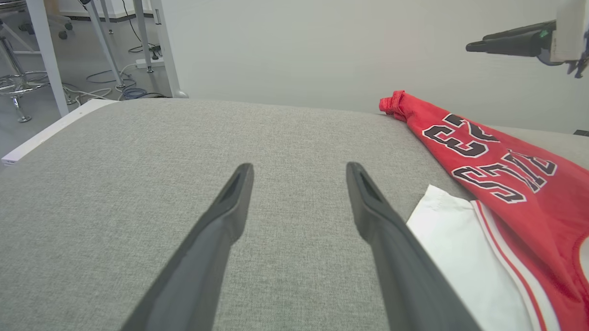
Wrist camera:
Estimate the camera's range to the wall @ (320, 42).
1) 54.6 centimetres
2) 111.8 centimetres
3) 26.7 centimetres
1
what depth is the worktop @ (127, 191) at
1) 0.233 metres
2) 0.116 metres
1
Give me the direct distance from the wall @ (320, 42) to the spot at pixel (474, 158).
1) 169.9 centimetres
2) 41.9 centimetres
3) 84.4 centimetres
2
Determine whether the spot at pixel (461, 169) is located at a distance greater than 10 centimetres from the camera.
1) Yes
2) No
1
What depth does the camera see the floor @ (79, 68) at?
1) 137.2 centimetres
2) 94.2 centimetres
1
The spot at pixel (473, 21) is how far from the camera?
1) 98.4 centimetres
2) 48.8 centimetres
2
